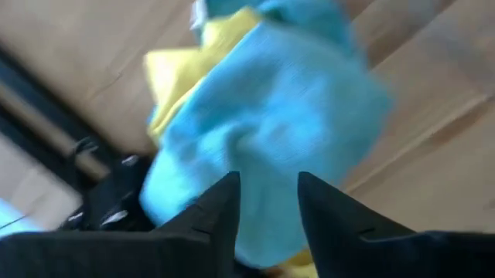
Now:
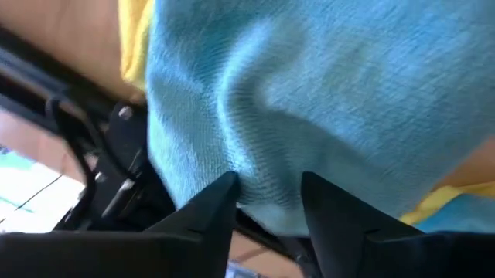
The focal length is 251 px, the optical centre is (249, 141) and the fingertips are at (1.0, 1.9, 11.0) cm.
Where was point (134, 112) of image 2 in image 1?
[135, 162]
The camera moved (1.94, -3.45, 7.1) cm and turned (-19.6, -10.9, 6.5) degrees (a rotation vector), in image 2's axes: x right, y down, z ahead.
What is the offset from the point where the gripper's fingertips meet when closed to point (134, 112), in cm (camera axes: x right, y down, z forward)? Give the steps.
In image 1: (135, 162)
Lens distortion: small
With the camera's turn undone = (135, 162) rotated by (19.6, 10.9, -6.5) degrees = (185, 86)
Disparity in x = 185 − 134 = 51 px
Pixels from centre = 185 − 249 = -64 px
Depth = (focal length × move right − pixels from centre × move ahead) ÷ disparity = (251 × 1.94 − (-64) × 7.1) ÷ 51 = (486.94 − (-454.4)) ÷ 51 = 941.34 ÷ 51 = 18.5 cm
Right of the camera = (x − centre x) × depth ÷ focal length = (134 − 249) × 18.5 ÷ 251 = -8.5 cm
Down from the camera = (y − centre y) × depth ÷ focal length = (112 − 141) × 18.5 ÷ 251 = -2.1 cm
Offset = (right, down, depth) − fingertips = (-8.5, -2.1, 18.5) − (1.0, 1.9, 11.0) = (-9.5, -4.0, 7.5) cm
If I closed now, would that point be between the fingertips? no
